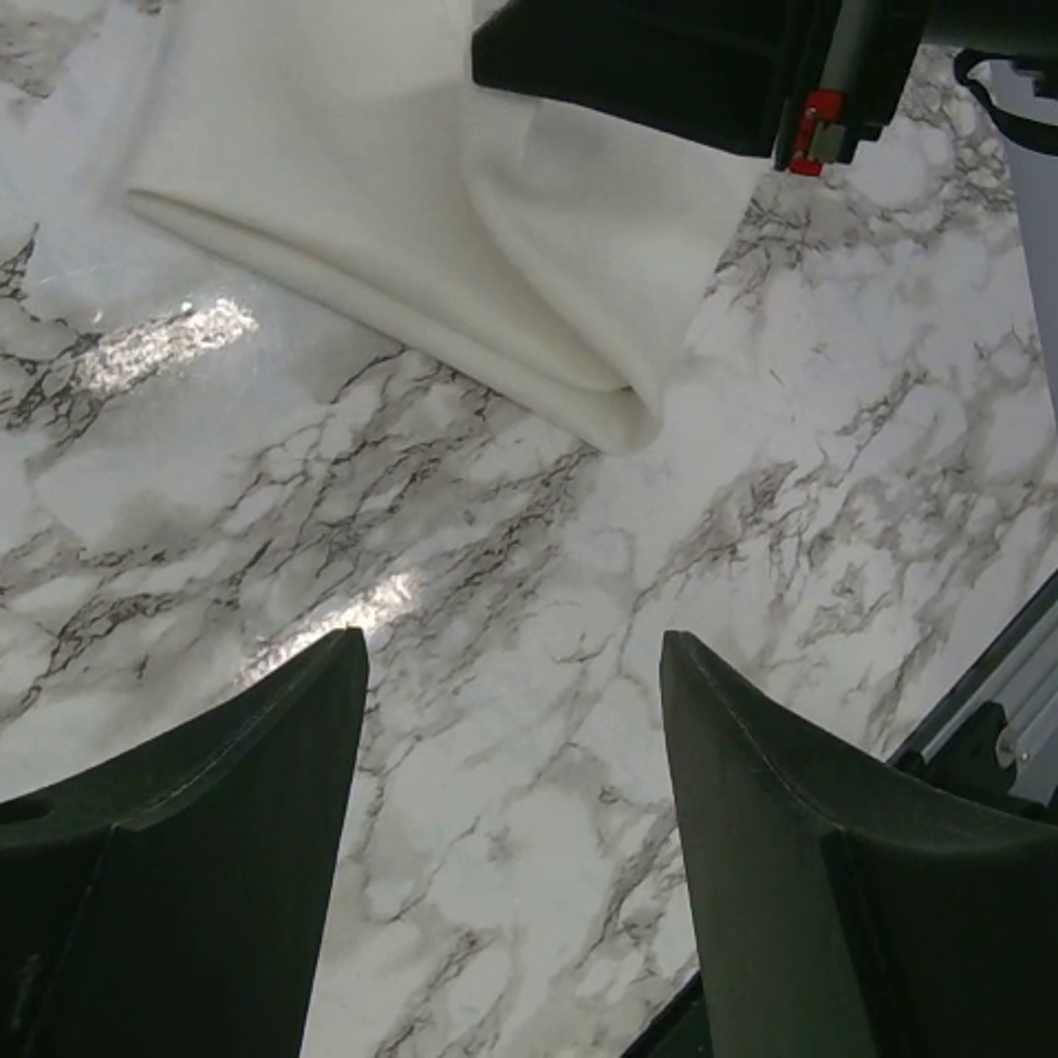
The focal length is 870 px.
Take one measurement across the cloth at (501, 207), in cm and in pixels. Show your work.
Real size ≈ 24.0 cm
Edge pixels: (170, 40), (695, 305)
Size in the image = √((695 - 170)² + (305 - 40)²) = 588 px
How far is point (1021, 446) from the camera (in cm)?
62.1
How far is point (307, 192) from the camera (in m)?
0.30
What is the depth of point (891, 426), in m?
0.52
